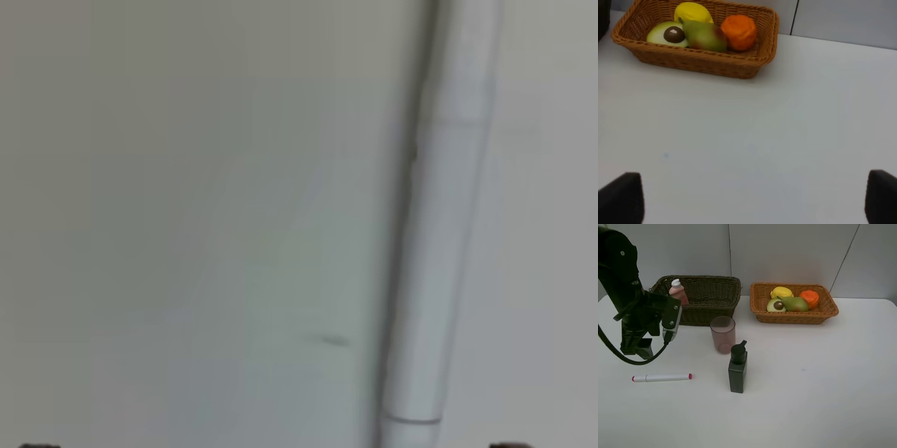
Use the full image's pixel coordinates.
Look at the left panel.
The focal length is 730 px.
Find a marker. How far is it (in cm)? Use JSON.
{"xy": [438, 264], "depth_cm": 18.3}
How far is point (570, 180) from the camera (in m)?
0.178
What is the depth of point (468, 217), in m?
0.177
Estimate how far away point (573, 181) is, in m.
0.178
